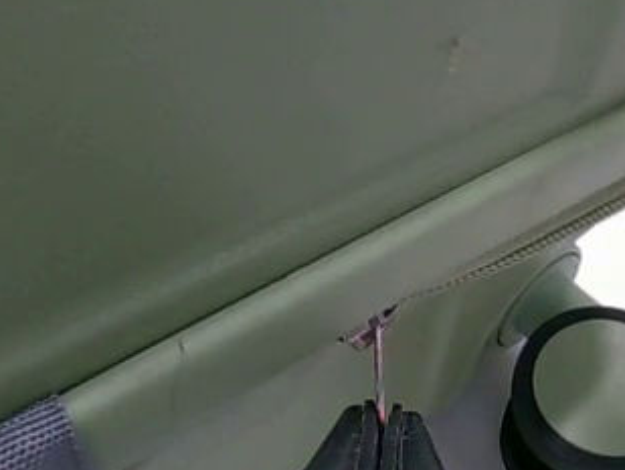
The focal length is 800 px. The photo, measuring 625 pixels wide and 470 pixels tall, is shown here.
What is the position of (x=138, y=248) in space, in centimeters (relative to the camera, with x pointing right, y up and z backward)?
(-2.4, -0.2, -11.6)

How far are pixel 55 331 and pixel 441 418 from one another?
177 mm

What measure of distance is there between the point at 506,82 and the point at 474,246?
0.031 m

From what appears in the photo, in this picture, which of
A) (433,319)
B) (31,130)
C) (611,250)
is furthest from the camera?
(611,250)

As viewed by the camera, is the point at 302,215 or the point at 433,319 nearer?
the point at 302,215

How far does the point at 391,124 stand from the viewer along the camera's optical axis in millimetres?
129

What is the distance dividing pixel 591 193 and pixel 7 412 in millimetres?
117

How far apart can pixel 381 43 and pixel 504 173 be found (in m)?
0.041

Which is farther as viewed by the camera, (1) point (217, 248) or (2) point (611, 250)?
(2) point (611, 250)

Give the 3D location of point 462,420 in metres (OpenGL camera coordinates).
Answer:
(0.051, -0.064, -0.265)

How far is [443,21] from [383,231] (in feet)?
0.118

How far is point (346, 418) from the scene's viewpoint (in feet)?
0.451

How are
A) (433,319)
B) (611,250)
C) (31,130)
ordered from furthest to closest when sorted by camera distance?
(611,250)
(433,319)
(31,130)

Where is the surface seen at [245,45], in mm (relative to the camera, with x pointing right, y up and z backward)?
(-8, 24, -109)

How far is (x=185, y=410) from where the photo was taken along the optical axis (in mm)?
128

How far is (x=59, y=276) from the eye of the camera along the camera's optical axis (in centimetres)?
11.2

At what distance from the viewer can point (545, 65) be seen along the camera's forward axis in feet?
0.460

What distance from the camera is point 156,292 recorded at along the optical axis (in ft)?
0.397

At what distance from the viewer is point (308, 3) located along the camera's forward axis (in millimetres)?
111

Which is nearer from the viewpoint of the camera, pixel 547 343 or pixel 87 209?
pixel 87 209

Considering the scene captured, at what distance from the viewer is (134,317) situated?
0.395ft

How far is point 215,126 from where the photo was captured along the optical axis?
113 mm
